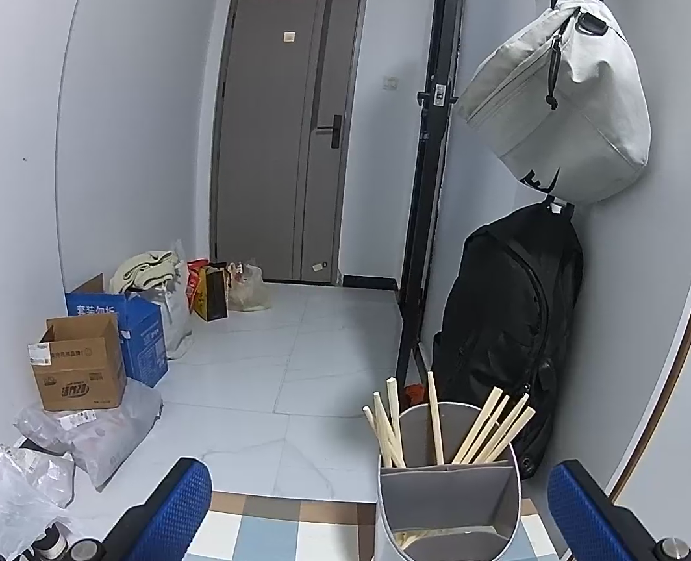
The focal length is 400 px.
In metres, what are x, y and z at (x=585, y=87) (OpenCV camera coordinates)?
(0.238, -0.214, 0.328)

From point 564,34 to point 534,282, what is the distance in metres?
0.30

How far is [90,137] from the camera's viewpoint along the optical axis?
3.725ft

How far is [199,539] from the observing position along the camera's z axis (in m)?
0.32

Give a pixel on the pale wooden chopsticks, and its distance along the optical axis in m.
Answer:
[485, 430], 0.276 m

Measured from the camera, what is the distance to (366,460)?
1.00m

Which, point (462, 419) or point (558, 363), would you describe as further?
point (558, 363)

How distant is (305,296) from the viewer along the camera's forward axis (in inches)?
90.32

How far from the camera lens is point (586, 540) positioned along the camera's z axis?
65 mm

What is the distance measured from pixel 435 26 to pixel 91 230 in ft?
6.13

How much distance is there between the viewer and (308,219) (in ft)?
7.97

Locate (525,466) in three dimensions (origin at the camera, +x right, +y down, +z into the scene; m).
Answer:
(0.246, 0.248, 0.464)

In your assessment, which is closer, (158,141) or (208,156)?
(158,141)

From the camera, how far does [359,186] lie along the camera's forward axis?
236.1 cm

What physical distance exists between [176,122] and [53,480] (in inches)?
69.17

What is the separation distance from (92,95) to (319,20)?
1.51 metres

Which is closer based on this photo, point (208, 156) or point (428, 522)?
point (428, 522)

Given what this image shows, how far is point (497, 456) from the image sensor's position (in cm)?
27.3
